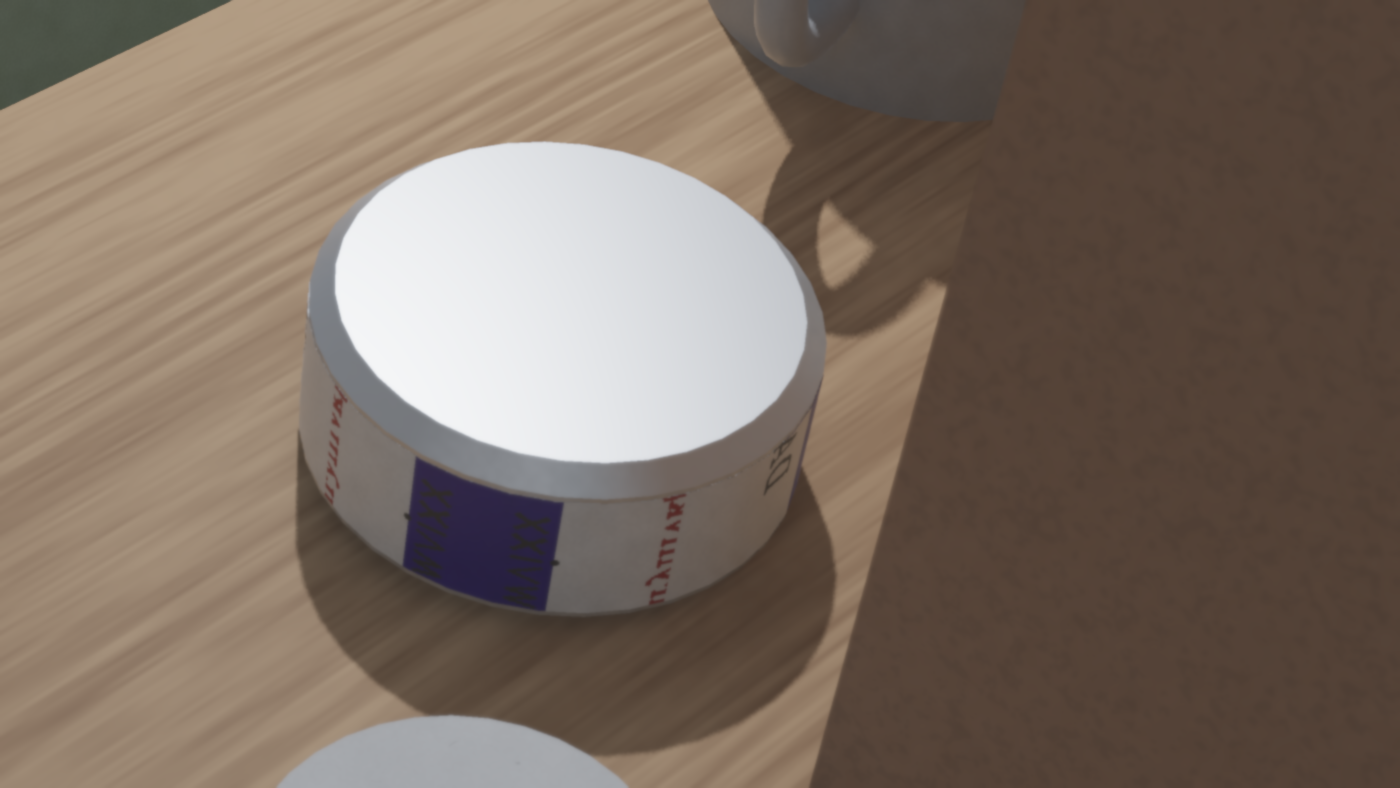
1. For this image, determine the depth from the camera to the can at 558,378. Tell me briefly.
Looks like 47.7 cm.
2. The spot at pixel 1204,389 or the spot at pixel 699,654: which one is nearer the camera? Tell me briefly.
Going with the spot at pixel 1204,389.
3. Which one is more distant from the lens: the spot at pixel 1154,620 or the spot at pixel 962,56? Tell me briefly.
The farther one is the spot at pixel 962,56.
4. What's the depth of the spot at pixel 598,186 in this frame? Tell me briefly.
Roughly 51.3 cm.
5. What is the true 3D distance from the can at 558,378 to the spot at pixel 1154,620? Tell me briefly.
Close to 12.7 cm.
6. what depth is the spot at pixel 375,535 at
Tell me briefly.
Maybe 48.4 cm.
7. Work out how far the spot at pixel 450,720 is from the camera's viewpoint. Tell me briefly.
44.5 cm.
